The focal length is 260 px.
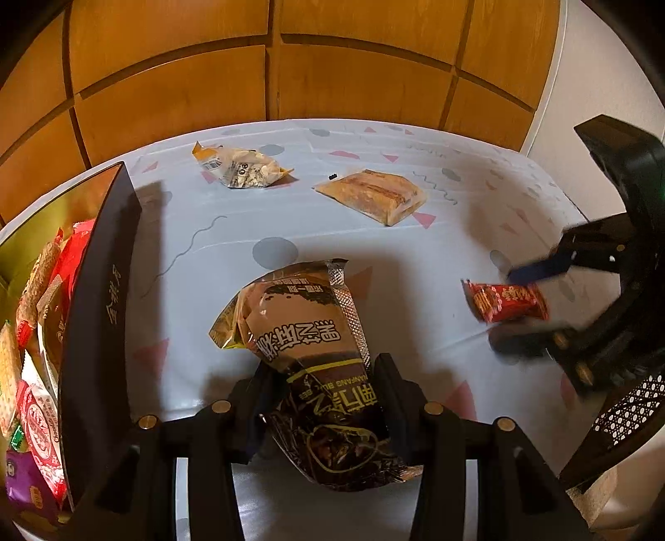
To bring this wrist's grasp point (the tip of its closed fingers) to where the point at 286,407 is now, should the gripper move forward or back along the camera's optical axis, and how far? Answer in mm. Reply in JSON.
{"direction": "back", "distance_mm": 45}

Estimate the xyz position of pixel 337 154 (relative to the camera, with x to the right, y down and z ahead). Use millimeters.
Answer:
(13, -166, 281)

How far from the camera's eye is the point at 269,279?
0.368 ft

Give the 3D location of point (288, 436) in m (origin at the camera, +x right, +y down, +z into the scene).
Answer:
(-0.014, 0.053, 0.081)

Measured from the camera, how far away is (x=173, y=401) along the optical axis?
0.338ft

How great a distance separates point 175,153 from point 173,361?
294 millimetres

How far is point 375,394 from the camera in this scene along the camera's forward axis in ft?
0.294

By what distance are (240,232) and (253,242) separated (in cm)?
1.6

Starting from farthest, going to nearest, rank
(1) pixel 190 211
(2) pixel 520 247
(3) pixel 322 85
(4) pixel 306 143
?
(3) pixel 322 85 > (4) pixel 306 143 > (2) pixel 520 247 > (1) pixel 190 211

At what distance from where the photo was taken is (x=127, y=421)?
8.7 cm

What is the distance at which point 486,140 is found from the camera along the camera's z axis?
1.694 ft

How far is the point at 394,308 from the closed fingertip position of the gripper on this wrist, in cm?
5.2

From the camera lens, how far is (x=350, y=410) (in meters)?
0.080

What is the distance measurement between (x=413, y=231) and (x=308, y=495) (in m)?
0.201

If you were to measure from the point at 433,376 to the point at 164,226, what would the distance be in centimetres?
22.5

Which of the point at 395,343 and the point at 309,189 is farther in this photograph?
the point at 309,189

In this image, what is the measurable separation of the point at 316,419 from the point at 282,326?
3.7cm

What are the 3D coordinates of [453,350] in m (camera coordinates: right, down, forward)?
(0.076, 0.036, 0.138)

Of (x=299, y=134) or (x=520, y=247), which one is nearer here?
(x=520, y=247)

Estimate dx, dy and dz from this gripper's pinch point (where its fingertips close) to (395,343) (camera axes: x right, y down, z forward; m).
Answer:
(0.038, -0.005, 0.007)

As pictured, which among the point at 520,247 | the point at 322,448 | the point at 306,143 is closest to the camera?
the point at 322,448

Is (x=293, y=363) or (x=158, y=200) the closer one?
(x=293, y=363)

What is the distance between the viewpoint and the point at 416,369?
129mm

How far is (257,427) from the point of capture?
0.232ft

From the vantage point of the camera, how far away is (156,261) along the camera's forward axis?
15.5 centimetres

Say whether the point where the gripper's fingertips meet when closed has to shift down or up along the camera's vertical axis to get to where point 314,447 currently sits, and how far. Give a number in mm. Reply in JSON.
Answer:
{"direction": "down", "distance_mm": 19}

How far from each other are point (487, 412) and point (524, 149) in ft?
2.875
